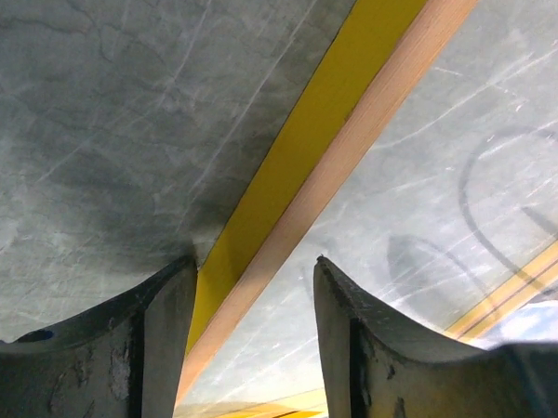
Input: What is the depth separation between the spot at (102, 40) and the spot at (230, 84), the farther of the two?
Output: 21 mm
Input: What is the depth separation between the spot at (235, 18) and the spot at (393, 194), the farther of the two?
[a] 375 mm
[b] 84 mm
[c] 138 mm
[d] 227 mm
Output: [b] 84 mm
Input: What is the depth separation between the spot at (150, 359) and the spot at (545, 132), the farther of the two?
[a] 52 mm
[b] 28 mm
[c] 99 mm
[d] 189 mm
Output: [c] 99 mm
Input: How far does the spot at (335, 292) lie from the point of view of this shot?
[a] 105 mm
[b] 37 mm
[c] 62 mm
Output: [a] 105 mm
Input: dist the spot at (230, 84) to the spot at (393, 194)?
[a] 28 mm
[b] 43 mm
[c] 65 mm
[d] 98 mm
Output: [d] 98 mm
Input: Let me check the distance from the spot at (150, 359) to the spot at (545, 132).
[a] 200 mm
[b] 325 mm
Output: [a] 200 mm
